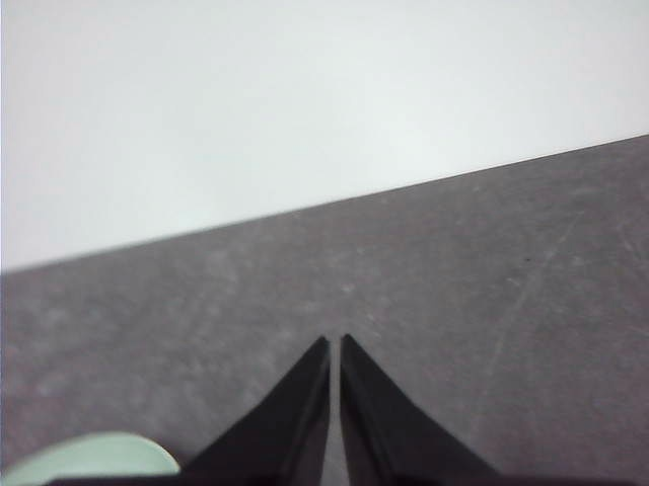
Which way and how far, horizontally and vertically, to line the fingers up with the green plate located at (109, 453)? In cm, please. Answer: left by 16 cm, down by 19 cm
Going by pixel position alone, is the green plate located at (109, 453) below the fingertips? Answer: yes
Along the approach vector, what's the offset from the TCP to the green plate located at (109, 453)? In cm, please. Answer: 15 cm
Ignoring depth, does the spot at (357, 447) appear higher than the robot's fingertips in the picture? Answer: no
